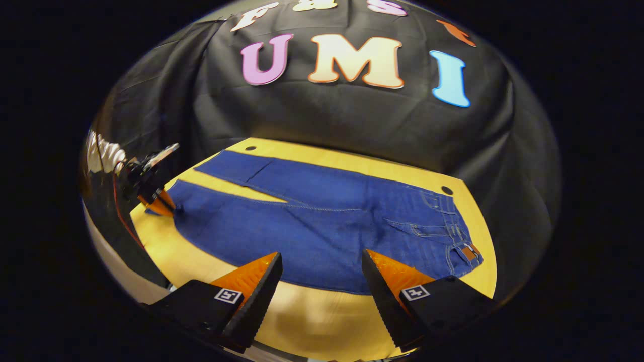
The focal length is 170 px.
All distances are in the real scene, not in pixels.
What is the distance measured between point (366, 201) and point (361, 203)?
2.0 centimetres

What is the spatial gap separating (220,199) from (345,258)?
13.52 inches

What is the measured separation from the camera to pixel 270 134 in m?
0.713

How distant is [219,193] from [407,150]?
27.86 inches

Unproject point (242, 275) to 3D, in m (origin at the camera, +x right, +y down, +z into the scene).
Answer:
(-0.054, 0.065, 0.098)

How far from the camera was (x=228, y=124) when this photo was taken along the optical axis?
70.7 cm

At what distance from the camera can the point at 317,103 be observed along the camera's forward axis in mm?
564

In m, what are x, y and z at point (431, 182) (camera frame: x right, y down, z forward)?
(0.453, -0.066, 0.546)

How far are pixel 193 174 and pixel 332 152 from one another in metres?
0.561

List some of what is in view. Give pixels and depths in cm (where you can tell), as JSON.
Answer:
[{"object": "waist", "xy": [460, 236]}, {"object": "black cloth wall", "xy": [352, 120], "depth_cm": 58.2}, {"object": "jeans", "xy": [322, 221], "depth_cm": 35.9}]

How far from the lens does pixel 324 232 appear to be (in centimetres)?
33.4

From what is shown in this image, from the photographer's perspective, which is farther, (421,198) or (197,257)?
(421,198)

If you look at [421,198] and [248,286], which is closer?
[248,286]

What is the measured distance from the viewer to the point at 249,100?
0.601 metres

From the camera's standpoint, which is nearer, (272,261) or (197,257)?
(272,261)

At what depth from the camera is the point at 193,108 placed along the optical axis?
25.08 inches

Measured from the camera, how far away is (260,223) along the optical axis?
33.4 centimetres

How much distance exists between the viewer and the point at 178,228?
28.4 centimetres
